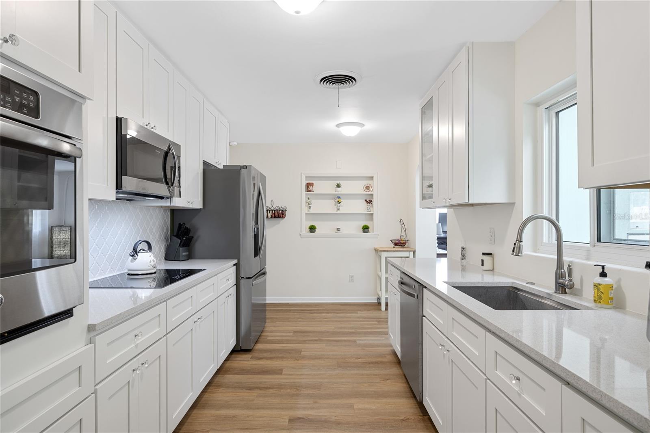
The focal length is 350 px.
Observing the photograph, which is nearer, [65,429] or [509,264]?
[65,429]

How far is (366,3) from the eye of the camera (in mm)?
1988

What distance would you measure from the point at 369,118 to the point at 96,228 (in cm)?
304

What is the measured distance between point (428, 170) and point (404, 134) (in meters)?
1.75

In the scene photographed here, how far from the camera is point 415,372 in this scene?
2463 mm

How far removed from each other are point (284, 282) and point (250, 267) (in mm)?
2198

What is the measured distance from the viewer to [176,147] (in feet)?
9.07

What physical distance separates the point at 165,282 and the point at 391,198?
13.4 feet

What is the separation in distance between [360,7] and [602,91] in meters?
1.36

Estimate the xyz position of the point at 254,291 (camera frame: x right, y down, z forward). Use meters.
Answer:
(-0.72, 0.77, 3.62)

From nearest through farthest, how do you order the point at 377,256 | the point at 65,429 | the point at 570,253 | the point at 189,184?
1. the point at 65,429
2. the point at 570,253
3. the point at 189,184
4. the point at 377,256

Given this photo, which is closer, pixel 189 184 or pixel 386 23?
pixel 386 23

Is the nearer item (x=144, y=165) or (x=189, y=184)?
(x=144, y=165)

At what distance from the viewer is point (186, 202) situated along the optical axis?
3.01 metres

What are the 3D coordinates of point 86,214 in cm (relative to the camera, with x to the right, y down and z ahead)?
(-86, -1, 127)

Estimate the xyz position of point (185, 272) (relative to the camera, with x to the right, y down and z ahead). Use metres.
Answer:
(-1.02, 0.41, 2.58)

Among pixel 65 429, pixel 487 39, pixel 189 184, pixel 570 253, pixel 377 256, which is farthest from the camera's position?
pixel 377 256

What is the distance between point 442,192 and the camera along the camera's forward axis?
9.55 feet

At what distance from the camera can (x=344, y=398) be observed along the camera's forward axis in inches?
101

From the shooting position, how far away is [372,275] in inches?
219

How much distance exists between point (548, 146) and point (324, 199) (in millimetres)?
3722

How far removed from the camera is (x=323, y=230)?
5.68 m

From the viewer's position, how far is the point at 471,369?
1526 mm
